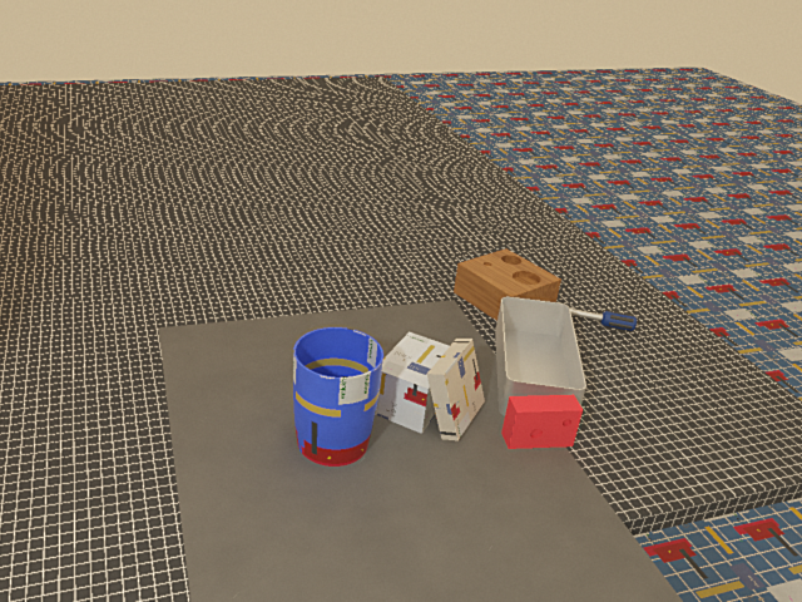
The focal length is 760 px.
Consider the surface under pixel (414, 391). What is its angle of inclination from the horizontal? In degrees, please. 89
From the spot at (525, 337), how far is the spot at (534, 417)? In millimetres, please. 233
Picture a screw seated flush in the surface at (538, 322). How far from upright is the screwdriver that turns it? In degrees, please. 90
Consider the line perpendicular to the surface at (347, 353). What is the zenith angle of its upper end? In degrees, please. 89
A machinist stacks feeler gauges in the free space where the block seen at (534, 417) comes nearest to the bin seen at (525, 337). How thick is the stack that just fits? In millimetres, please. 11
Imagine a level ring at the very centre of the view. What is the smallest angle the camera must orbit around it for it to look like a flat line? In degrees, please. 30
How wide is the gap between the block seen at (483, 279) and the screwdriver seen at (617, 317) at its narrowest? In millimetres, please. 10
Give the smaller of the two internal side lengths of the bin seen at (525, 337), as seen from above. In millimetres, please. 88
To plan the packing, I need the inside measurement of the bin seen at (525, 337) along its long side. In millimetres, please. 192
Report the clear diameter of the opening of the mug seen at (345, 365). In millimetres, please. 88
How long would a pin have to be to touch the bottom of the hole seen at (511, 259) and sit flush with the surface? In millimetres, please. 13
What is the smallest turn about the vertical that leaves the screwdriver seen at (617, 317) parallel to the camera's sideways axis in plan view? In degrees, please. 13
